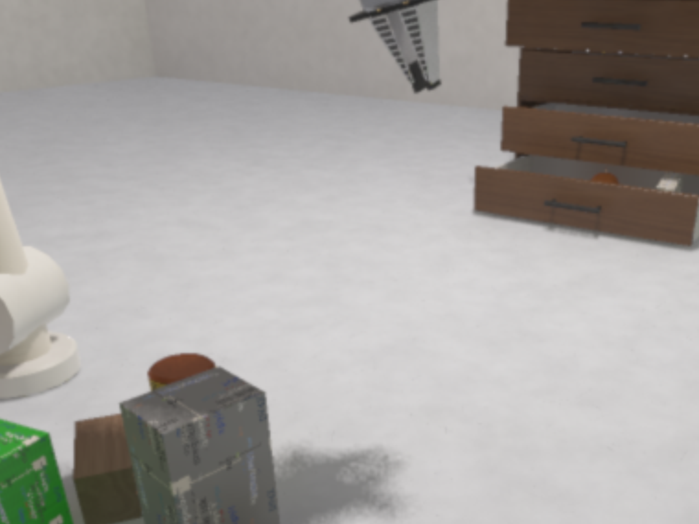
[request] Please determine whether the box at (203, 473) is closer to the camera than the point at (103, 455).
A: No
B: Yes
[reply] B
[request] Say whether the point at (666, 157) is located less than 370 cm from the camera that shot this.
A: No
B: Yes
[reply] B
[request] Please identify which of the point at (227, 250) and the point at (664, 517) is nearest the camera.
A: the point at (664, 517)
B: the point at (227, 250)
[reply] A
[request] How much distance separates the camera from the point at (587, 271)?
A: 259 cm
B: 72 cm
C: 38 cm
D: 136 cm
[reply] D
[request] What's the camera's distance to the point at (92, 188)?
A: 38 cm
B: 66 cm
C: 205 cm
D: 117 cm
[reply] C
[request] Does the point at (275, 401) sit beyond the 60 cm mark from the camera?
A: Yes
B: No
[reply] A
